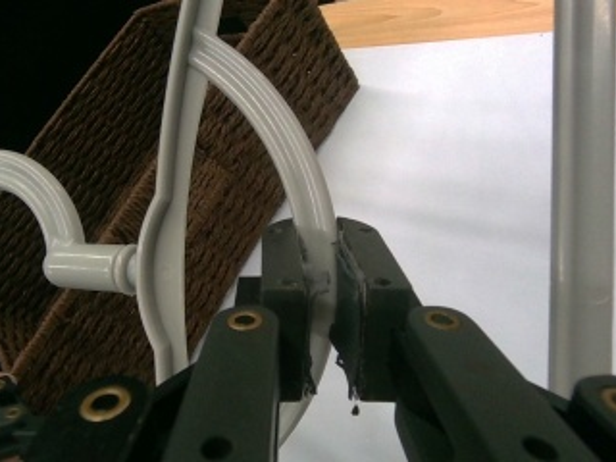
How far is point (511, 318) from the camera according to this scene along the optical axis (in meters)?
0.23

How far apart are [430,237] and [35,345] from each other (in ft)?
0.82

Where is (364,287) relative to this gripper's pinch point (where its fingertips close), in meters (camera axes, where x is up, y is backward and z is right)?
(-0.004, 0.033, 0.009)

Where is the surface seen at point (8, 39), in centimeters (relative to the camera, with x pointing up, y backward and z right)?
(22.5, -46.4, -35.1)

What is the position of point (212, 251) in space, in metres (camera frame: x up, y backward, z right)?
(-0.015, -0.313, -0.073)

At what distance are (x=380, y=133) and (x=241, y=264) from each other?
154mm

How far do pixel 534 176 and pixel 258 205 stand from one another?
191 mm

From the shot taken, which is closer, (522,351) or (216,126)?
(522,351)

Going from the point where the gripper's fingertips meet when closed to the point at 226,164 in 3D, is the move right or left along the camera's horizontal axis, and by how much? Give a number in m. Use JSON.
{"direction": "left", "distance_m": 0.061}

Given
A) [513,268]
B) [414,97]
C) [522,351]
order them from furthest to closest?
1. [414,97]
2. [513,268]
3. [522,351]

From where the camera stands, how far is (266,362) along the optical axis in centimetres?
6.1

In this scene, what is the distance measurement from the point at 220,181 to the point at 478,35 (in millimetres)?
238

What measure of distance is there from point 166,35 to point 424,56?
0.970 feet

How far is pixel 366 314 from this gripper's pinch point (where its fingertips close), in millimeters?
37

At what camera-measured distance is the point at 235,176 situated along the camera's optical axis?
1.015 feet

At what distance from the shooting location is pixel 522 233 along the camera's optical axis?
9.73 inches

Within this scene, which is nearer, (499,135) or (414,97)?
(499,135)

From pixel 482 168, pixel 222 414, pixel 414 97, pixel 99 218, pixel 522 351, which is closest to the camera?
pixel 222 414

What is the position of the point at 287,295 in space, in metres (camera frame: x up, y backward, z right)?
(-0.012, -0.077, -0.004)

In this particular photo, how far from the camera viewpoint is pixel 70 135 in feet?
1.45

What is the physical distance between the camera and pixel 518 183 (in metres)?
0.26

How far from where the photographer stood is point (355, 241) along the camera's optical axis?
0.311 feet

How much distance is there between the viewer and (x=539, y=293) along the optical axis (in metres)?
0.23

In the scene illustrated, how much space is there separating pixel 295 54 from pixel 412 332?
0.954 feet

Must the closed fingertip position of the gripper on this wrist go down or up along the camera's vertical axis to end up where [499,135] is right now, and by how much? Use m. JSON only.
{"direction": "up", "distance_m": 0.070}

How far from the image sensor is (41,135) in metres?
0.42
